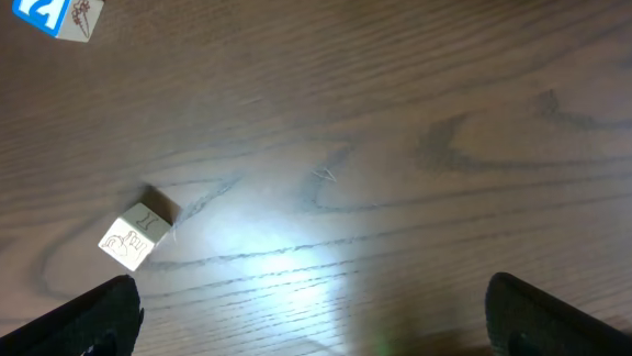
1. The spot at [172, 287] — depth? Report lengths in inches.
11.1 inches
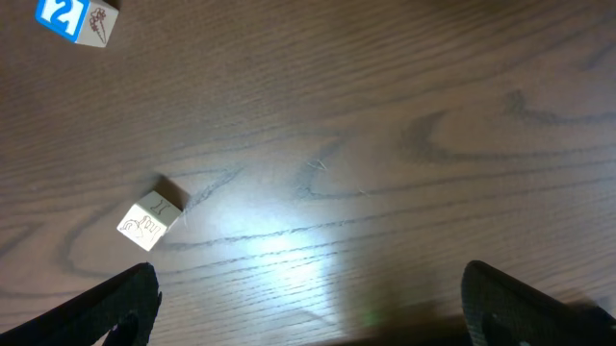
2. The spot at [354, 308] — depth? Report lengths in inches.
11.2 inches
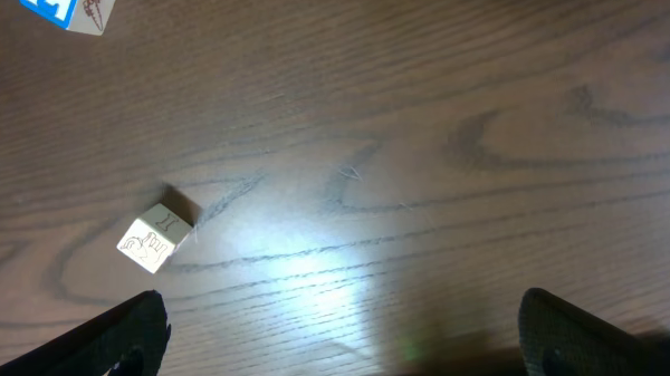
3. The spot at [187, 74] — depth? Report lengths in inches.
9.2 inches
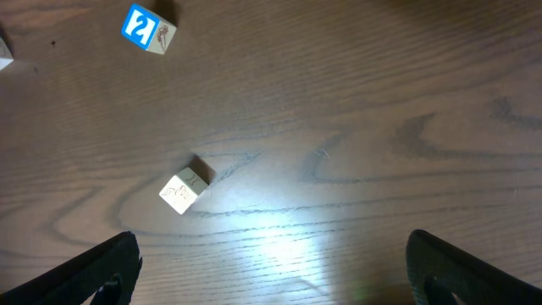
4. The spot at [365, 17] — depth? Report lengths in inches.
9.2 inches
